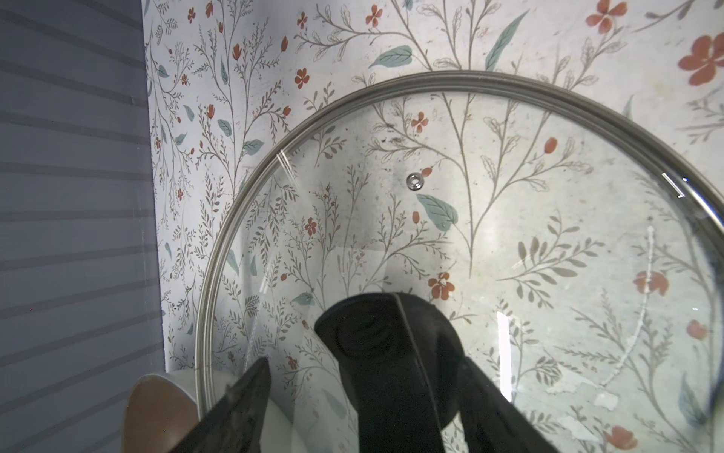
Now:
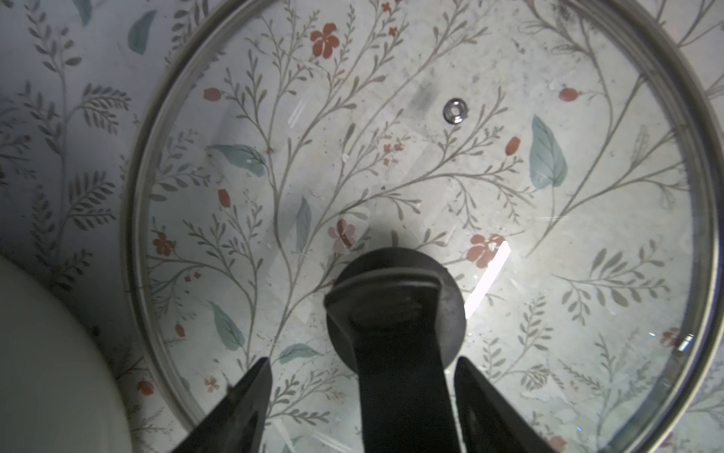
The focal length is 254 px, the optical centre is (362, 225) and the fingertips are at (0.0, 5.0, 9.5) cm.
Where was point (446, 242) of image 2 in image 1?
[415, 293]
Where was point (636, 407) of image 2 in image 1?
[679, 368]
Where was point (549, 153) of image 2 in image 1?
[438, 208]
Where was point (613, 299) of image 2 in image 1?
[560, 275]
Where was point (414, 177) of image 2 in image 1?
[378, 265]
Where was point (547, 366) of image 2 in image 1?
[549, 357]
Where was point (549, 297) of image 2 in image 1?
[507, 297]
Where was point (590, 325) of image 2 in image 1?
[557, 305]
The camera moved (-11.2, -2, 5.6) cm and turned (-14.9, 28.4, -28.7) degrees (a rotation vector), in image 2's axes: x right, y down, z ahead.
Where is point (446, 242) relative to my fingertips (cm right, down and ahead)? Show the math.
Same point in image 1: (415, 293)
Lens distortion: small
With the camera's turn undone = (415, 293) rotated by (14.9, -28.4, 28.7) degrees = (268, 213)
Parallax in x = 268 - 446 = -178 px
Pixels from centre = 268 - 362 = -94 px
Depth = (focal length × move right - pixels from centre × move ahead) / parallax = (254 × (-11.2) - (-94) × 5.6) / (-178) = (-2844.8 - (-526.4)) / (-178) = -2318.4 / (-178) = 13.0 cm
Right of the camera = (x - centre x) × depth / focal length = (446 - 362) × 13.0 / 254 = 4.3 cm
Down from the camera = (y - centre y) × depth / focal length = (242 - 225) × 13.0 / 254 = 0.9 cm
From the fingertips = (right, down, depth) - fingertips = (4.3, 0.9, 13.0) - (0.0, 5.0, 9.5) = (4.3, -4.1, 3.5) cm
Between the fingers? no
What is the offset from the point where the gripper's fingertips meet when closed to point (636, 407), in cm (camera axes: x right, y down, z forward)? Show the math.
Same point in image 1: (679, 368)
Lens distortion: small
With the camera's turn undone = (679, 368) rotated by (14.9, -28.4, 28.7) degrees = (407, 325)
Parallax in x = 407 - 636 = -229 px
Pixels from centre = 407 - 362 = 45 px
Depth = (focal length × move right - pixels from centre × move ahead) / parallax = (254 × (-11.2) - 45 × 5.6) / (-229) = (-2844.8 - 252) / (-229) = -3096.8 / (-229) = 13.5 cm
Right of the camera ≈ 14.7 cm
Down from the camera ≈ 9.1 cm
From the fingertips = (right, down, depth) - fingertips = (14.7, 9.1, 13.5) - (0.0, 5.0, 9.5) = (14.7, 4.1, 4.0) cm
Between the fingers? no
